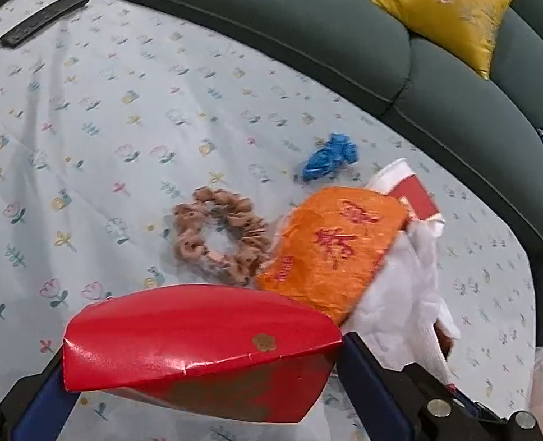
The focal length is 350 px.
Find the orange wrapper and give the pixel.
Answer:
[331,249]

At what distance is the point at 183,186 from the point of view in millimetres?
282

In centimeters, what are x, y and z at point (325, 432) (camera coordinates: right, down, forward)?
(4.6, 15.5, 22.0)

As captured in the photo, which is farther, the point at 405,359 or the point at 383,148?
the point at 383,148

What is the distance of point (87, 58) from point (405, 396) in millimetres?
418

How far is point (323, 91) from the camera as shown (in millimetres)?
432

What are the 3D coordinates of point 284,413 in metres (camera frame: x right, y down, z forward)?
(0.008, 0.077, 0.124)

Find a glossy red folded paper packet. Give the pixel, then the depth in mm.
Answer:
[202,350], 96 mm

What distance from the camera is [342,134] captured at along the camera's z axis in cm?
36.5

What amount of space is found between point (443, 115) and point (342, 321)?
70.6 centimetres

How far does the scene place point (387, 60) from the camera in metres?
0.735

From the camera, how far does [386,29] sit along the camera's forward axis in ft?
2.654

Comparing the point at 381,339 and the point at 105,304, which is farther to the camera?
the point at 381,339

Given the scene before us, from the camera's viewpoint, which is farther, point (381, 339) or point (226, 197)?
point (226, 197)

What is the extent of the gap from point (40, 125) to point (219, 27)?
627mm

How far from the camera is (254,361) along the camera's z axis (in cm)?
9.8

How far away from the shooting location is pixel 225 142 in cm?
32.3

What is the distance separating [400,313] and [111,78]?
0.355 metres

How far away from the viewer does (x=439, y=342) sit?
0.813 ft
